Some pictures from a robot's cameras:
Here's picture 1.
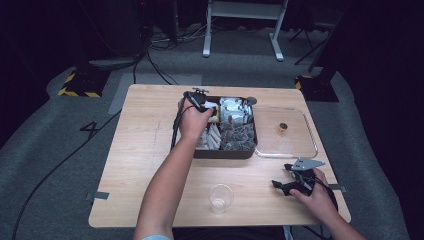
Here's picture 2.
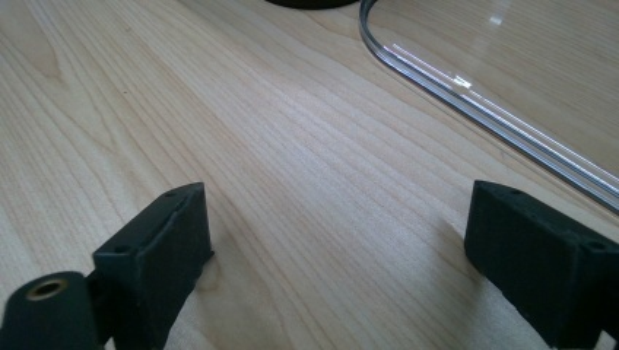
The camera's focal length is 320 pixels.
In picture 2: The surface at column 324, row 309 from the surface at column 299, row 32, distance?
122 mm.

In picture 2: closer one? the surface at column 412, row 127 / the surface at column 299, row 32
The surface at column 412, row 127.

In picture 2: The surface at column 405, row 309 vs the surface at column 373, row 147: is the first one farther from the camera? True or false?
False.

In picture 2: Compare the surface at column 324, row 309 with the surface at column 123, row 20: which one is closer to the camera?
The surface at column 324, row 309.

